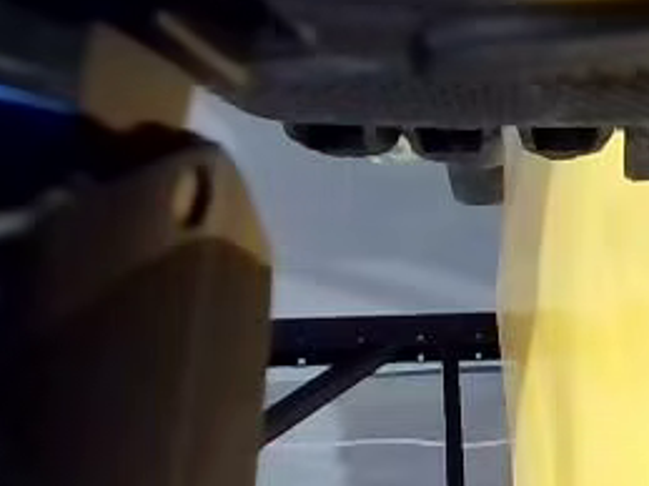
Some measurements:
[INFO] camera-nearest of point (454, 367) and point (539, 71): point (539, 71)
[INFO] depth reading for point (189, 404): 6.2 cm
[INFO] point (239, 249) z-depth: 6.8 cm
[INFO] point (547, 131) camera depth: 9.0 cm
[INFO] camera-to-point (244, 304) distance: 7.0 cm
